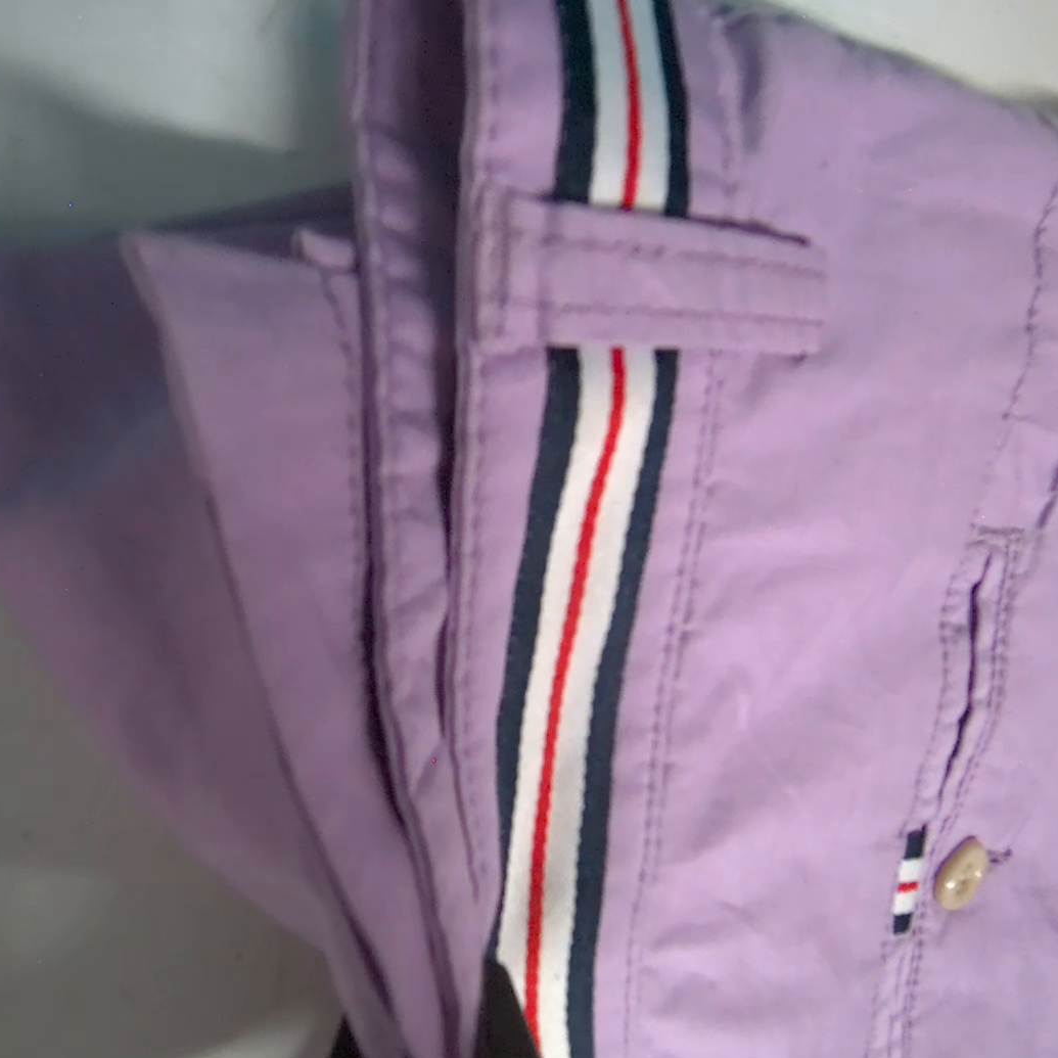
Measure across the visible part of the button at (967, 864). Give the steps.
Actual span: about 1.5 cm
Opposite edges: (945, 909), (979, 841)
Apparent span = sqrt((979 - 945)^2 + (909 - 841)^2) = 76 px
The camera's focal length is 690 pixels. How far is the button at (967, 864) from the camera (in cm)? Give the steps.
Distance from the camera = focal length * actual span / apparent span = 690 * 1.5 / 76 = 13.6 cm
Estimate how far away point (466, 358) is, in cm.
7.2
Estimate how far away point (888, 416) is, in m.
0.104
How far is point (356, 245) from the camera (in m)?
0.071
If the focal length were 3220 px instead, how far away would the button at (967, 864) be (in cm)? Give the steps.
Distance from the camera = focal length * actual span / apparent span = 3220 * 1.5 / 76 = 63.6 cm
